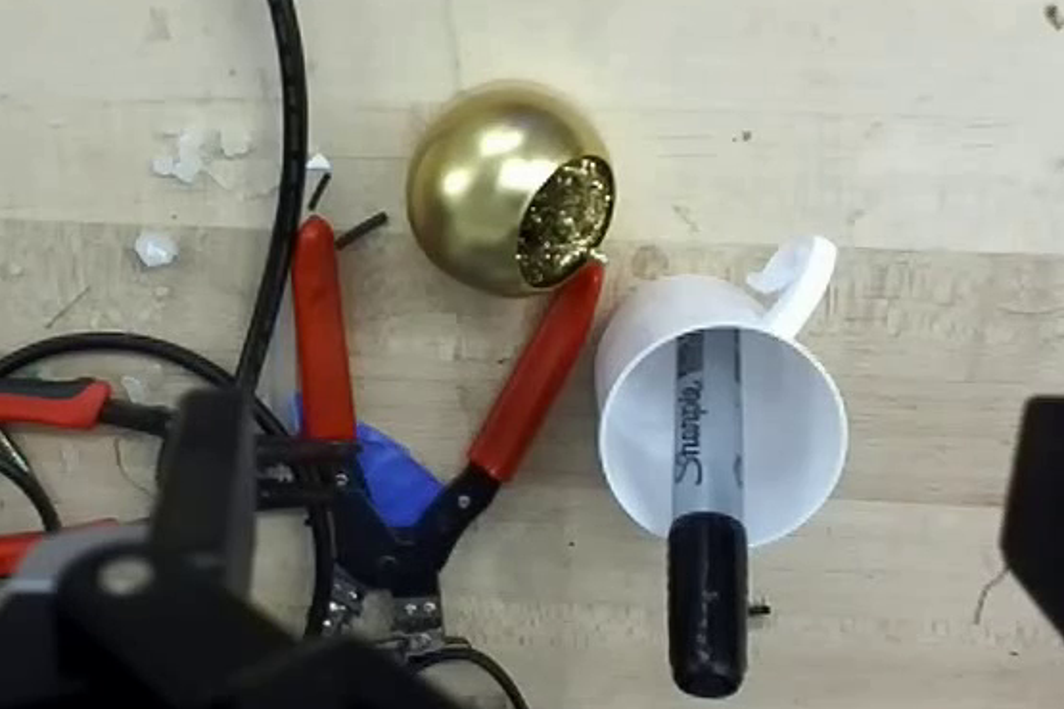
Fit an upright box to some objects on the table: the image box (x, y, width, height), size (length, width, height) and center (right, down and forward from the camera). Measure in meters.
- gold ball: [406, 82, 209, 213], [0.063, 0.061, 0.069], [-0.007, -0.057, 0.455] m
- white mug: [594, 236, 253, 312], [0.088, 0.073, 0.082], [0.055, 0.005, 0.467] m

